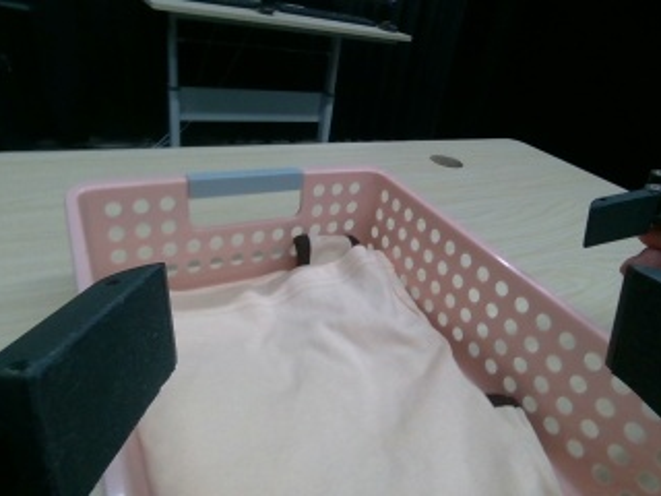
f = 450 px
How far off is pixel (416,280) from whoever took this picture? Report lengths in meters. Reply in plain English. Somewhere near 0.317 m.
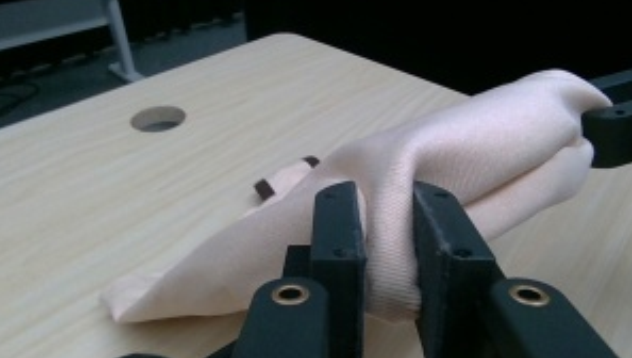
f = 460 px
How far off is pixel (56,28) from whoever took this picture? Report lengths in meters. Reply in plain English. Somewhere near 1.853 m.
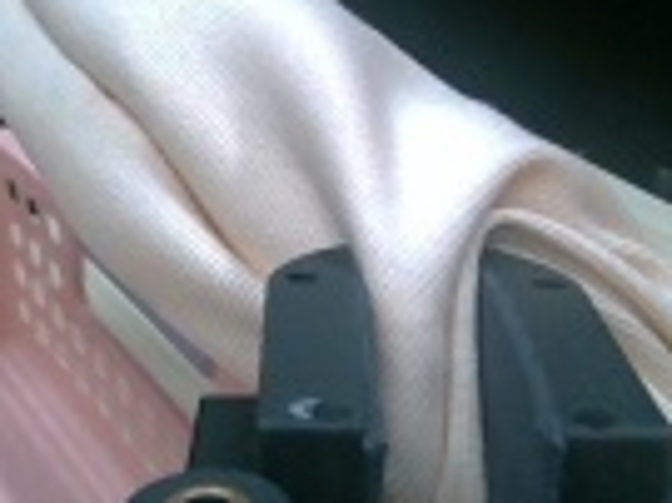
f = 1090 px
How far off is pixel (241,216) from whoever took this picture? Report lengths in meters. Reply in plain English. Somewhere near 0.102 m.
